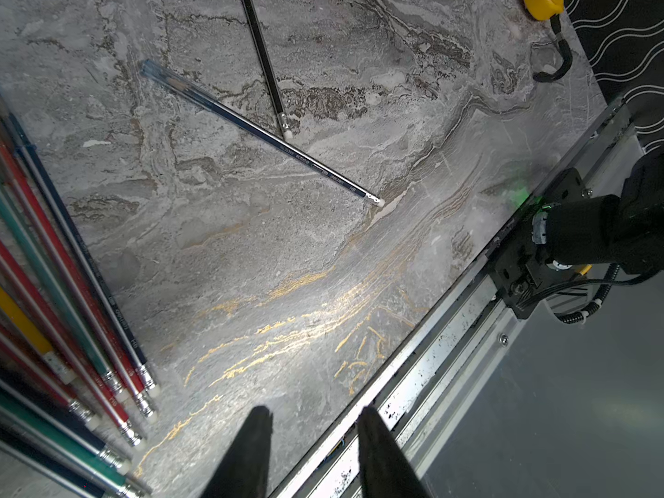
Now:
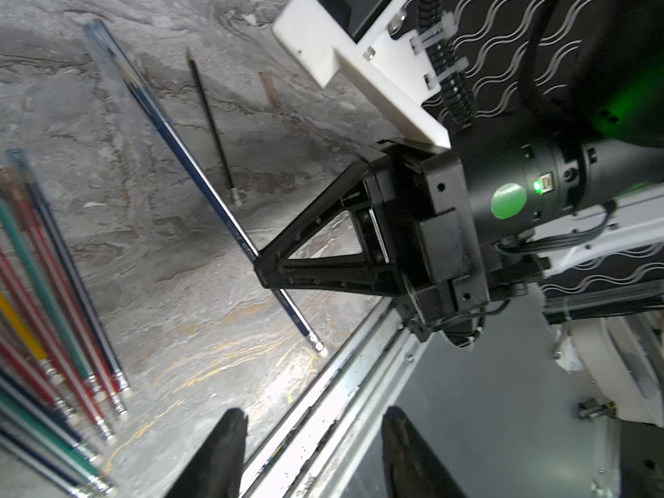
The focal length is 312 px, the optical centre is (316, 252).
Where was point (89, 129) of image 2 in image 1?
[80, 29]
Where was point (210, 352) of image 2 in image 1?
[253, 336]
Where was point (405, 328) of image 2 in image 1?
[499, 301]
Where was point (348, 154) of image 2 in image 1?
[441, 54]
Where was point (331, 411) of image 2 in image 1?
[401, 404]
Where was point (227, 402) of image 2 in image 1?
[275, 396]
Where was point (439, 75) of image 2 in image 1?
moved
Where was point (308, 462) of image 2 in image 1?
hidden
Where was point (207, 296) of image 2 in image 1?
[249, 265]
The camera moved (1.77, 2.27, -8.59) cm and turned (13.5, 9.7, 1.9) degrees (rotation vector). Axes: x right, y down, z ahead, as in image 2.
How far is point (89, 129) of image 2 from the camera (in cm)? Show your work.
In image 1: (80, 29)
Lens distortion: small, but non-square pixels can throw off triangulation
Estimated depth ≈ 27.4 cm
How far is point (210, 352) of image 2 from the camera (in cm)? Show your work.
In image 1: (253, 336)
Lens distortion: small
Corrected for the turn = (253, 336) rotated by (-13.5, -9.7, -1.9) degrees = (190, 433)
Shift in y = 433 − 352 = 81 px
Pixels from centre = 433 − 252 = 181 px
Depth = (focal length × move down − pixels from centre × move ahead) ÷ shift = (312 × 2.27 − 181 × (-8.59)) ÷ 81 = (708.24 − (-1554.79)) ÷ 81 = 2263.03 ÷ 81 = 27.9 cm
